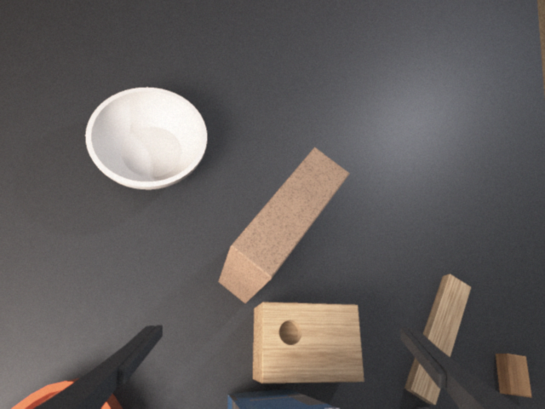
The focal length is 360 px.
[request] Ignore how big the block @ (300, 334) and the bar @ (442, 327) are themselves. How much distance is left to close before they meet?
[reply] Approximately 2.3 in.
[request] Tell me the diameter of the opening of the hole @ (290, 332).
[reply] Approximately 0.7 in.
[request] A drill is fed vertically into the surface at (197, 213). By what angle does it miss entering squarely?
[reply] Approximately 0°.
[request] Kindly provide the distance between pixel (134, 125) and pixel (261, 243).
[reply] Approximately 8.5 in.
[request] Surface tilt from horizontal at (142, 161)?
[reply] Approximately 0°.
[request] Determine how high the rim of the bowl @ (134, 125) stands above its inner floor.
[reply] Approximately 1.2 in.
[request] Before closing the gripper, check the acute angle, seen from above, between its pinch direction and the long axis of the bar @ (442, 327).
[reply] Approximately 61°.
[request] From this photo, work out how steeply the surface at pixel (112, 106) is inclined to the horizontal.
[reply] Approximately 76°.
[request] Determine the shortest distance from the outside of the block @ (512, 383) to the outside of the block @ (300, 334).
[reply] Approximately 6.1 in.
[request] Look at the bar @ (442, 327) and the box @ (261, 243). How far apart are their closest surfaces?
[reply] Approximately 5.9 in.
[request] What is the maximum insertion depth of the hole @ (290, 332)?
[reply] Approximately 0.4 in.
